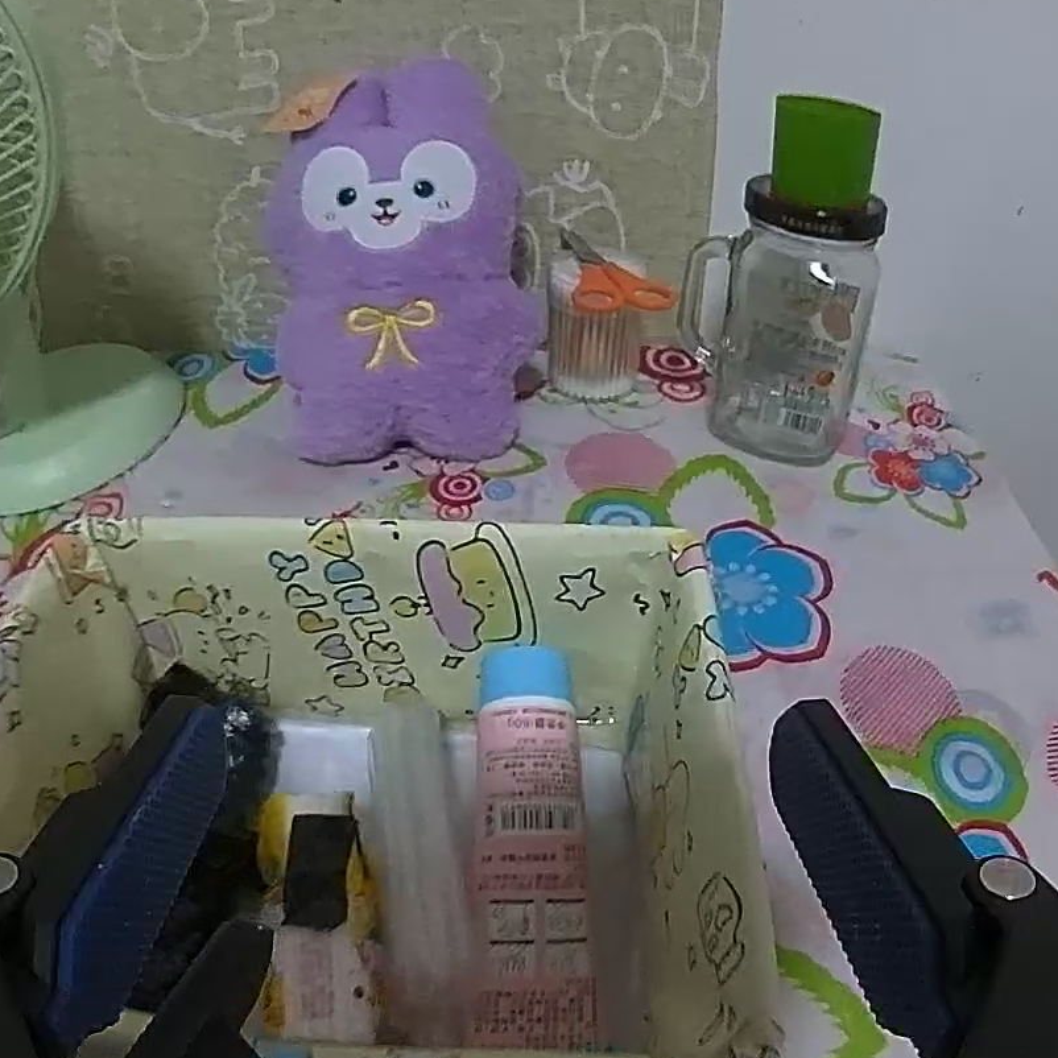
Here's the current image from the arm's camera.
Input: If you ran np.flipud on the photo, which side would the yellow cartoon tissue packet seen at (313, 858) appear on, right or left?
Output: left
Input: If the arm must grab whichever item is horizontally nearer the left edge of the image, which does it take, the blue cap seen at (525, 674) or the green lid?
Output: the blue cap
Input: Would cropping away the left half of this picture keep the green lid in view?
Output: yes
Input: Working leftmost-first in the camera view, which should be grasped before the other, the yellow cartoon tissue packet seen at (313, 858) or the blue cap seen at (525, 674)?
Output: the yellow cartoon tissue packet
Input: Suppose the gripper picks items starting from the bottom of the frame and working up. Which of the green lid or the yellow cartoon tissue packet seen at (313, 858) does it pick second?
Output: the green lid
